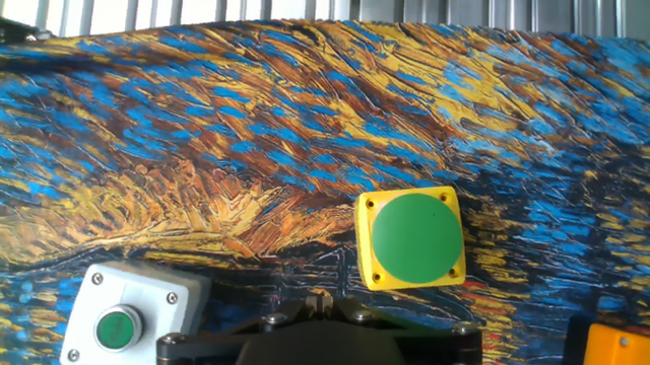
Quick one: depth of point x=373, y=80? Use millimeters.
roughly 407 millimeters
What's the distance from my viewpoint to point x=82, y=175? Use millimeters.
roughly 393 millimeters
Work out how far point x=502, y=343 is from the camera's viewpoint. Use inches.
roughly 15.0 inches
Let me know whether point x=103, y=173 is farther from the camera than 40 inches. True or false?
false
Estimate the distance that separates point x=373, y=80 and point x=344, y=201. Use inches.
roughly 4.4 inches
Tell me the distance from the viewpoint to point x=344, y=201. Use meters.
roughly 0.393 meters
